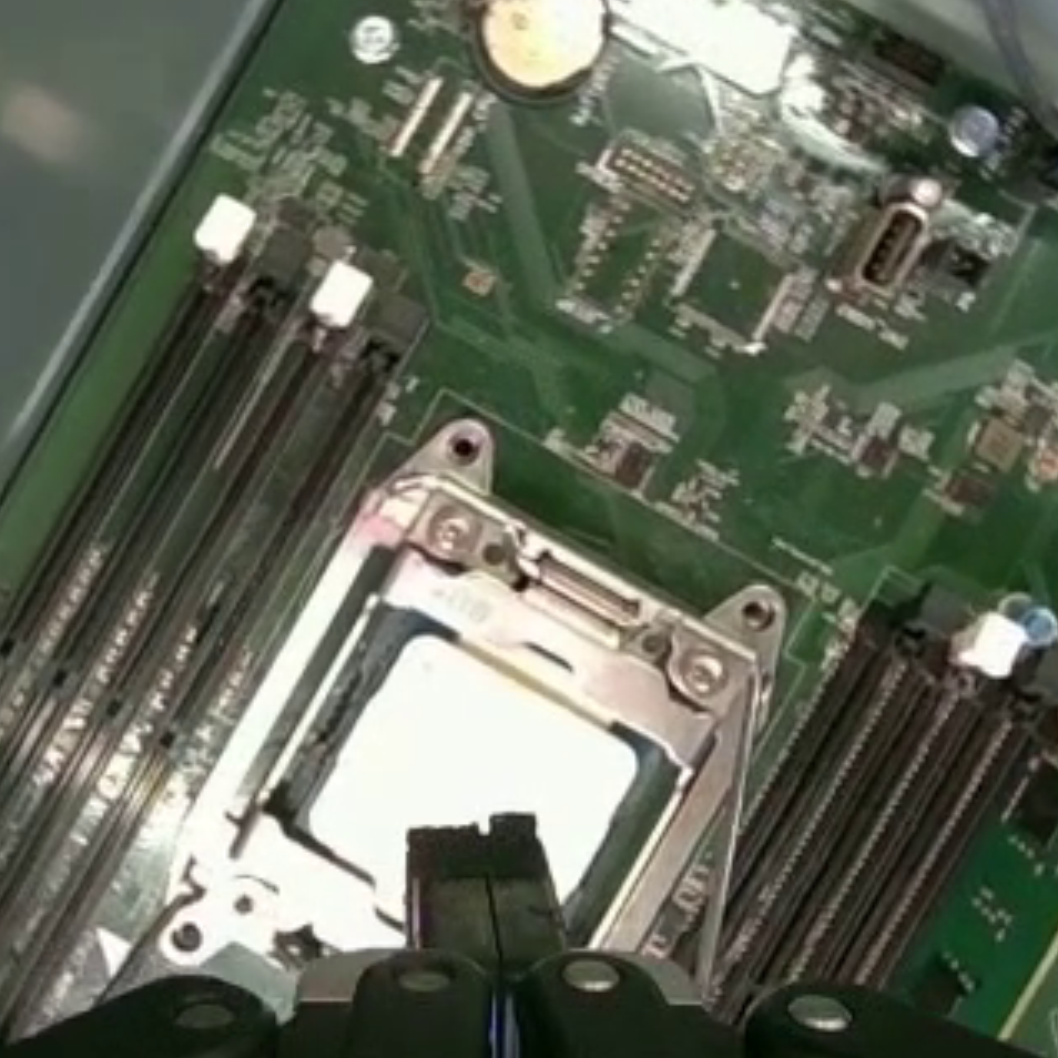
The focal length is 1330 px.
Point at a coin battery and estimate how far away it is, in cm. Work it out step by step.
Pixel: (540, 34)
Edges: (477, 29), (607, 29)
Size in pixels = 607 - 477 = 130 px
True size ≈ 2.1 cm
Depth = focal length × true size / size in pixels = 1330 × 2.1 / 130 = 21.5 cm
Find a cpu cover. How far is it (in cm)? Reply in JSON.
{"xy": [593, 610], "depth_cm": 21.4}
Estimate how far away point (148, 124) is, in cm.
19.6
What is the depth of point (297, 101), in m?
0.220
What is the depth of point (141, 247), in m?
0.221
